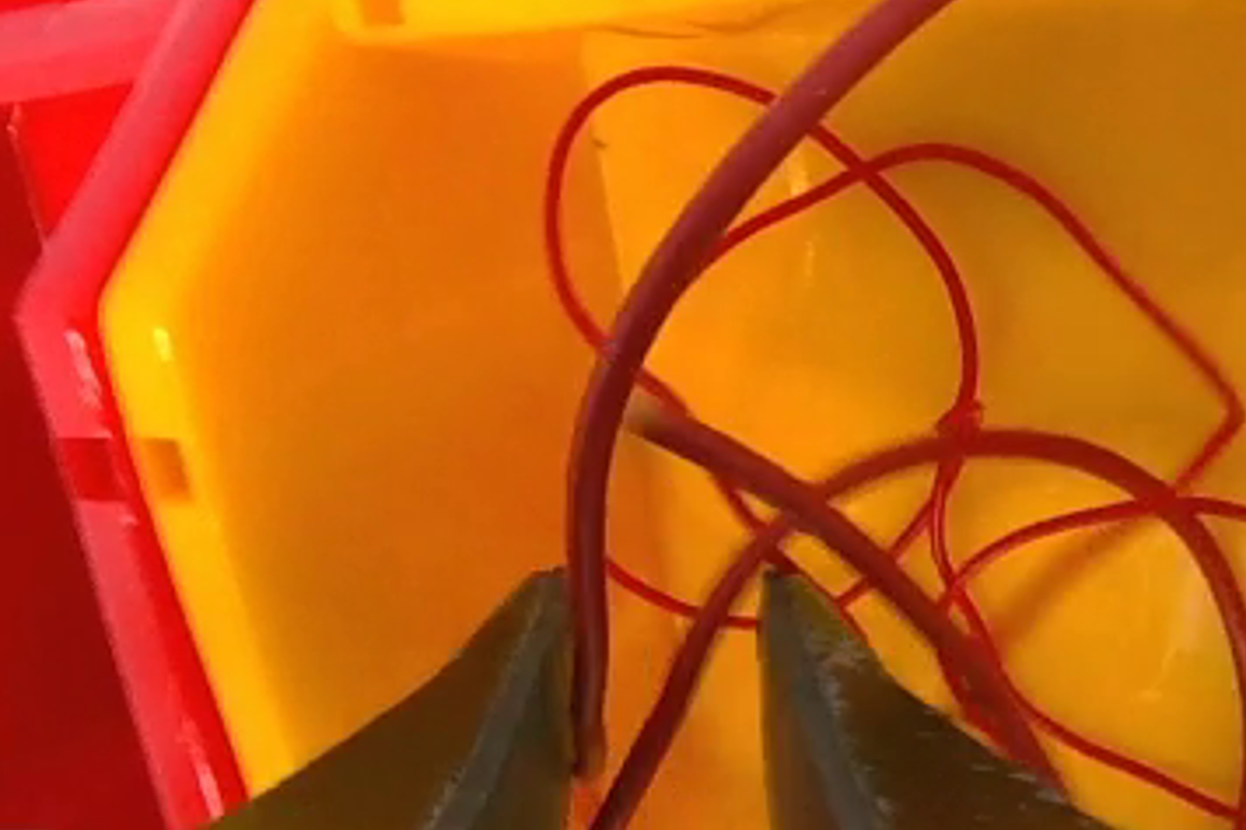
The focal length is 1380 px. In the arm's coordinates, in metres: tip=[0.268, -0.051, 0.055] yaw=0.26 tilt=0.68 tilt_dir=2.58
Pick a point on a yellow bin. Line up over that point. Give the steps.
Yellow bin: pixel (348, 369)
Going straight down, the gripper lands at: (787, 498)
Gap right in the picture ≈ -0.031 m
Gap up in the picture ≈ 0.025 m
Picture right, in the arm's axes = (cos(yaw), sin(yaw)) = (cos(0.26), sin(0.26)) = (0.966, 0.257)
Picture up, in the arm's axes = (-sin(yaw), cos(yaw)) = (-0.257, 0.966)
Move = gap right × picture right + gap up × picture up = -0.031 × (0.966, 0.257) + 0.025 × (-0.257, 0.966) = (-0.036, 0.016) m
Target = tip + move = (0.268, -0.051) + (-0.036, 0.016) = (0.232, -0.035) m
Length of the move = √((-0.036)² + 0.016²) = 0.039 m
Lined up to begin with (within 0.02 m)? 0.039 ≥ 0.02, so no
